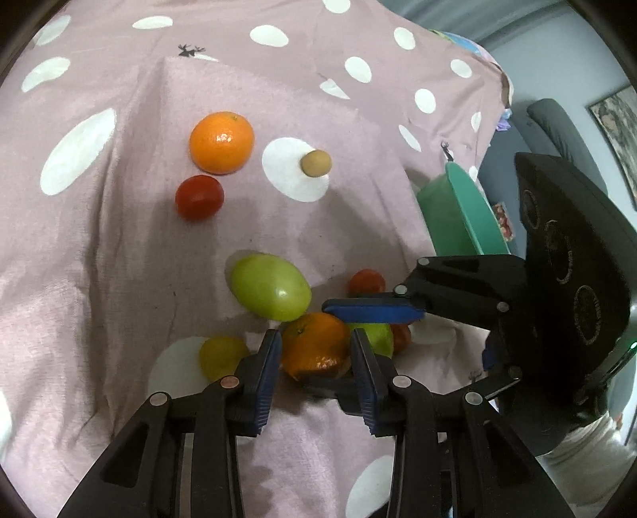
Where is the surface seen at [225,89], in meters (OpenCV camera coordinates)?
(-0.083, -0.165, 0.166)

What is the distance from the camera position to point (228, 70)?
161 millimetres

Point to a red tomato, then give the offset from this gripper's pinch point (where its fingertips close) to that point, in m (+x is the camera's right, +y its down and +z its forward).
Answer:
(200, 197), offset (-0.067, -0.078, -0.004)

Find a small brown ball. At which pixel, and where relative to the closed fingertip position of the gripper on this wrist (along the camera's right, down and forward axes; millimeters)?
(316,162), offset (0, -130, 69)

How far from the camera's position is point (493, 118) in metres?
0.491

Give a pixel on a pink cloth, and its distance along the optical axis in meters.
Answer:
(119, 279), 0.099 meters

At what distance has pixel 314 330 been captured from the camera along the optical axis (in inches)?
4.73

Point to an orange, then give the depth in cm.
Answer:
(316, 346), 11.3 cm

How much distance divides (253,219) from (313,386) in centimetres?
11.8

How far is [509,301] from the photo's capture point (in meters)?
0.095

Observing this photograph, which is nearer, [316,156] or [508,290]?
[508,290]

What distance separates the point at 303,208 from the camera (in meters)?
0.197

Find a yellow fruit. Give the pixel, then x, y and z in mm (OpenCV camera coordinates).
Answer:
[221, 356], at (-47, 42, 110)

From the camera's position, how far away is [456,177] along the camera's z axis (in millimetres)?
296

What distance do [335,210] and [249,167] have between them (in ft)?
0.276

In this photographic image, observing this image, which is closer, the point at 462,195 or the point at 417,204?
the point at 417,204

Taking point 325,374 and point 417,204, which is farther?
point 417,204

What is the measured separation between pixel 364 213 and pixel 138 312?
0.674 ft

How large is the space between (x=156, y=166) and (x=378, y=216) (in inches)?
7.94

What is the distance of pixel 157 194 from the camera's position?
5.03 inches

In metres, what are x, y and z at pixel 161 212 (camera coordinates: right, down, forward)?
(-0.097, -0.037, 0.128)

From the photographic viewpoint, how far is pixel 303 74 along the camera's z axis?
275 millimetres

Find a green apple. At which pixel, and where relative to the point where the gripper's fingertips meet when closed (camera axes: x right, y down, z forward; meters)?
[270,293], offset (-0.024, -0.024, -0.004)
